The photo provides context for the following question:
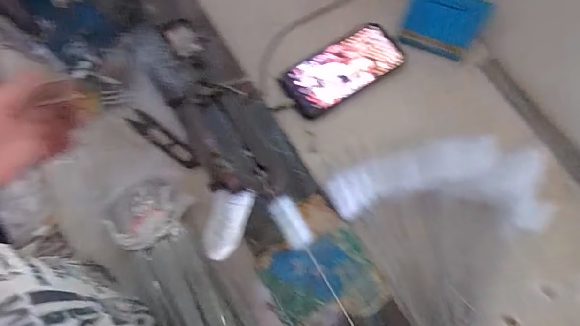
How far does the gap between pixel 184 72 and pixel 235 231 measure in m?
0.21

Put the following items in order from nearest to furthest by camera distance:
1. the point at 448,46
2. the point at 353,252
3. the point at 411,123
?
the point at 353,252
the point at 411,123
the point at 448,46

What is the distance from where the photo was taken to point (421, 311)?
385mm

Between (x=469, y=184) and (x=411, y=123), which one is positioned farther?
(x=411, y=123)

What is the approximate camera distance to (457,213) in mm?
402

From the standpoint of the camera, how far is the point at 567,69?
445 millimetres

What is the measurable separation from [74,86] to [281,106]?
0.785ft

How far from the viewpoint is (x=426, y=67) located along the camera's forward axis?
47.1cm

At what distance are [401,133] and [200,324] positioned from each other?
0.32m

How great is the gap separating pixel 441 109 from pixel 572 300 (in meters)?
0.27

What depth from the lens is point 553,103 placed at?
47.3cm

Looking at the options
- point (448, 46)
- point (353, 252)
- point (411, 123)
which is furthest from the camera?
point (448, 46)

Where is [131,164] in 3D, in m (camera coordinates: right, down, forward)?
(-0.198, 0.001, 0.441)

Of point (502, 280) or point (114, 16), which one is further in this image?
point (114, 16)

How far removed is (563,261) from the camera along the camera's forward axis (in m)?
0.39

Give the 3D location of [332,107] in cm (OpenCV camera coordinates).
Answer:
(5.8, -7.5, 46.0)

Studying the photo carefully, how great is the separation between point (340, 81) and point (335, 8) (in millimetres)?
133

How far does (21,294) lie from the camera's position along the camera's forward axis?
20.6 cm

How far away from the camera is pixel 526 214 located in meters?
0.39

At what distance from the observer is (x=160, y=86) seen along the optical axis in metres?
0.43

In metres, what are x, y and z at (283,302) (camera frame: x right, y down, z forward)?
(-0.006, 0.145, 0.361)
